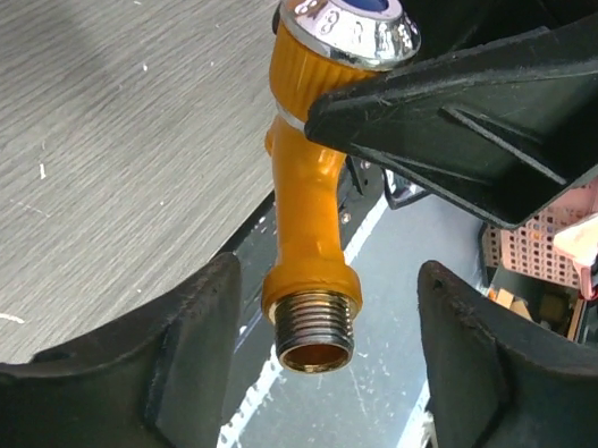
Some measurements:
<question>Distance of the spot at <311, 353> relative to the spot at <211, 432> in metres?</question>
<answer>0.030 meters</answer>
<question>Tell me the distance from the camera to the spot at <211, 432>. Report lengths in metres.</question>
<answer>0.115 meters</answer>
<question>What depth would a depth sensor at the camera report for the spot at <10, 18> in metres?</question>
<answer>0.217 meters</answer>
